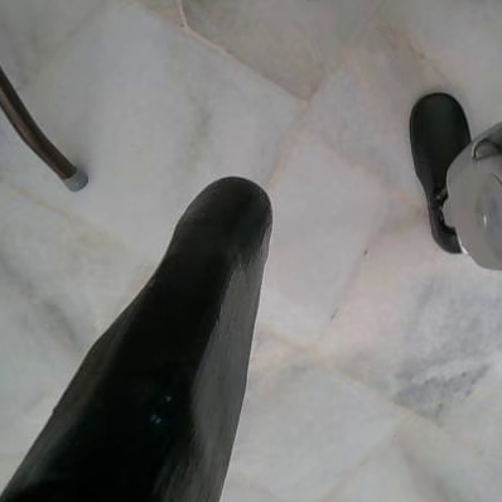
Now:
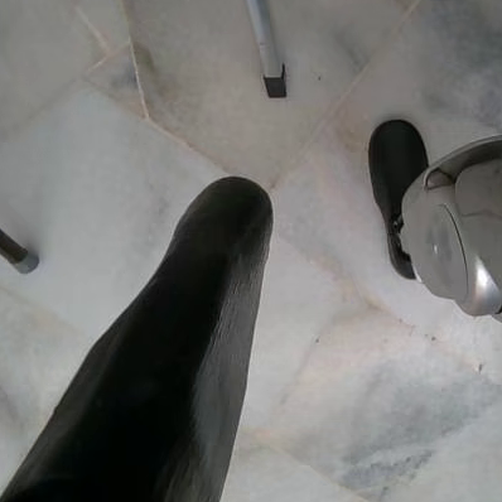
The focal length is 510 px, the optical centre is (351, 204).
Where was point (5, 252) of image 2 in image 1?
[58, 169]
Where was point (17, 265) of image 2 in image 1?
[67, 181]
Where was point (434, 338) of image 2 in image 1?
hidden
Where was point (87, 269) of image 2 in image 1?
[134, 186]
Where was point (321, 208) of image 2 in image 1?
[364, 111]
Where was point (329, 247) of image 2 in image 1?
[375, 152]
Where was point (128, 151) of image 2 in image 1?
[168, 63]
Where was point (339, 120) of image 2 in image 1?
[380, 16]
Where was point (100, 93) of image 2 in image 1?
[138, 4]
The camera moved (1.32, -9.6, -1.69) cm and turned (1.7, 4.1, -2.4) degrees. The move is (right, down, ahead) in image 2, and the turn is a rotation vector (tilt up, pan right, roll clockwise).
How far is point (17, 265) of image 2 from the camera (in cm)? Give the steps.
Same point in image 1: (67, 181)
Lens distortion: small
With the camera's turn undone = (67, 181) rotated by (-1.7, -4.1, 2.4) degrees = (19, 182)
Shift in y = 182 - 265 = -83 px
Pixels from centre = 182 - 204 = -22 px
Depth = (focal length * move down - pixels from centre * move ahead) / shift = (510 * (-9.6) - (-22) * (-1.69)) / (-83) = (-4896 - 37.18) / (-83) = -4933.18 / (-83) = 59.4 cm
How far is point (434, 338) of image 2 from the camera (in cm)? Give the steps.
Same point in image 1: hidden, so can't triangulate
Estimated depth ≈ 63.7 cm
